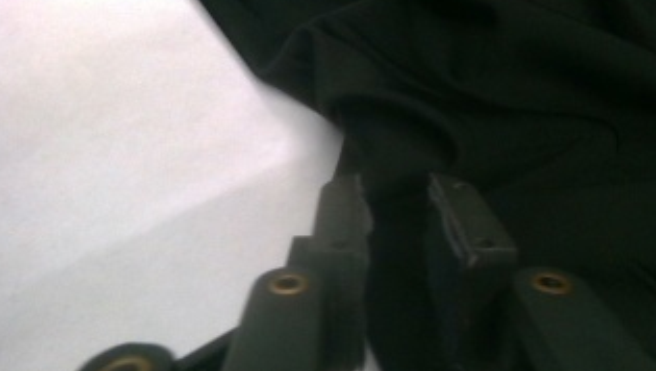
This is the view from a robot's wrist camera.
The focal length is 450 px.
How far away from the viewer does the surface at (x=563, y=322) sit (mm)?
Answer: approx. 60 millimetres
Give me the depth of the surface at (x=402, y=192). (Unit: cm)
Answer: approx. 10.8 centimetres
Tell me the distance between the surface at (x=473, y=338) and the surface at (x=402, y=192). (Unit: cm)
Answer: approx. 4.5 centimetres
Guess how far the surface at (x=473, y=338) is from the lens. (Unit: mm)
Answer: approx. 70 millimetres
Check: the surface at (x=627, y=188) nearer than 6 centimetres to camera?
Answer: no
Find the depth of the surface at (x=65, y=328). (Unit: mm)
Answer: approx. 107 millimetres
